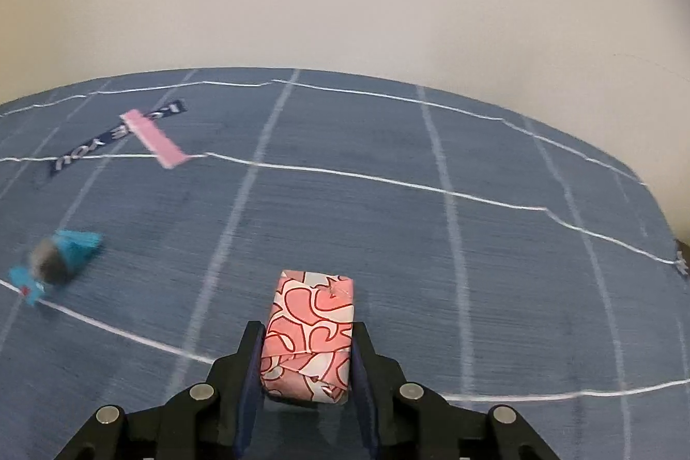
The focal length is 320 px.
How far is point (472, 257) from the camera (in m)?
0.160
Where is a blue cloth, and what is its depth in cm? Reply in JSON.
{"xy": [461, 260], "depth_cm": 15.9}
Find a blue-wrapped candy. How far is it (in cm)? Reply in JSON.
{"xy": [52, 263], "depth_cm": 12.6}
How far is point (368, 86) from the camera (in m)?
0.276
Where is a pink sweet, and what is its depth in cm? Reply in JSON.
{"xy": [313, 333], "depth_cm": 10.7}
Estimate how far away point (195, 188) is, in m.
0.188
